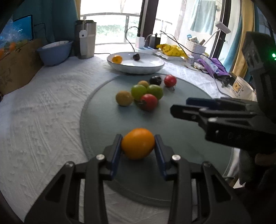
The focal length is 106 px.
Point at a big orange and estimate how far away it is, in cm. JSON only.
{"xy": [138, 143], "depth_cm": 9.9}
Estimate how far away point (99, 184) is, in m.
0.051
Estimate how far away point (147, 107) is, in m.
0.167
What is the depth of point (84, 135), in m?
0.131
